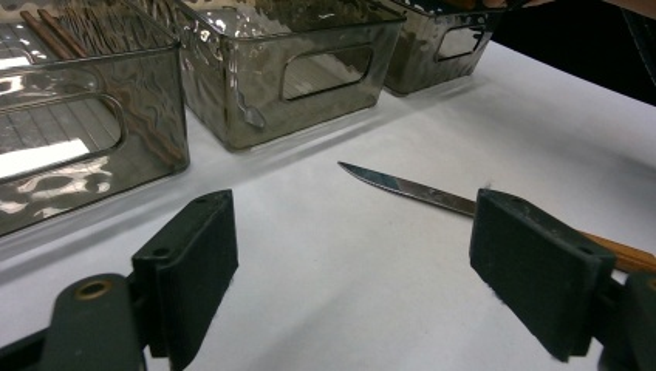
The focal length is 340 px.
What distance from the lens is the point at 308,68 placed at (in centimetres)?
21.8

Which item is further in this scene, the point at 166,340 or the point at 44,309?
the point at 44,309

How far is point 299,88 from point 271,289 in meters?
0.135

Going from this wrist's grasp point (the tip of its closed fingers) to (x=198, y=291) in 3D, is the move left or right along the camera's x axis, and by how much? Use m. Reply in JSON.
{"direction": "left", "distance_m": 0.037}

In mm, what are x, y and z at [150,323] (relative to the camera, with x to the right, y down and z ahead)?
(-34, 27, 64)

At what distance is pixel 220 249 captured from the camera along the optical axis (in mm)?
85

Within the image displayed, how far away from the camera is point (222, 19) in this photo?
1.283 feet

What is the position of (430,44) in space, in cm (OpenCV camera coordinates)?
(9.2, -12.7, 29.9)

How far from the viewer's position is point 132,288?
6.4 cm

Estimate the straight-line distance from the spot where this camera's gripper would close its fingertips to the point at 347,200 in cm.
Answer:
9.7

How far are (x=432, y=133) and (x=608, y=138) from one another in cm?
20.6

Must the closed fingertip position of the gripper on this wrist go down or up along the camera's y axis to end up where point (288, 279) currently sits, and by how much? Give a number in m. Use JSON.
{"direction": "down", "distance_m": 0.038}

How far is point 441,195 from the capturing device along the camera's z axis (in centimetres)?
22.7

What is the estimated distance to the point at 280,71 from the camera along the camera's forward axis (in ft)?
0.657

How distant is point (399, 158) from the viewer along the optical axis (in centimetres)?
25.3

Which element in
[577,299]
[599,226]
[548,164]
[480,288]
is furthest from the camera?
[548,164]

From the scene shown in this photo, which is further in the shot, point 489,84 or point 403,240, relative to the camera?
point 489,84

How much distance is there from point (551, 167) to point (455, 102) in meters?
0.108

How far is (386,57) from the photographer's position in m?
0.265

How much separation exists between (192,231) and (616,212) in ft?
1.002

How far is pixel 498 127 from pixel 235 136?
9.68 inches

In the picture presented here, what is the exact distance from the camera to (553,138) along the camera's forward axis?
0.322 metres

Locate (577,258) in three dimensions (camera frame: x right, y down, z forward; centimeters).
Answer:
(4.9, 1.4, 6.5)

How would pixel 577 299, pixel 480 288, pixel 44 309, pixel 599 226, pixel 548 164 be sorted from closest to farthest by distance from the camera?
pixel 577 299 < pixel 44 309 < pixel 480 288 < pixel 599 226 < pixel 548 164

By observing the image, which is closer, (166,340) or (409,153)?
(166,340)

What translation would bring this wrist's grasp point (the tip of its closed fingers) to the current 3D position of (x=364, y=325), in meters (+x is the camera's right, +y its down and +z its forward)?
(0.007, 0.056, 0.039)

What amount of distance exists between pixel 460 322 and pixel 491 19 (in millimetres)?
320
